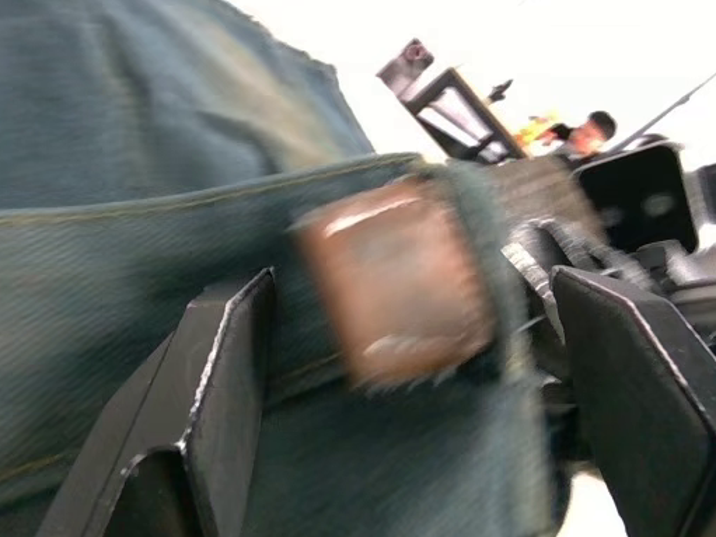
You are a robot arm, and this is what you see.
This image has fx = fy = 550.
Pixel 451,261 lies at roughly 4.1 inches from the camera.
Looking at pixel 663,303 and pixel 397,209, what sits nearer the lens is pixel 663,303.
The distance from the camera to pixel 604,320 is 3.2 inches.
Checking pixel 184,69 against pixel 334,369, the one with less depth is pixel 334,369.
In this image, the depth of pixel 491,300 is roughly 4.2 inches.
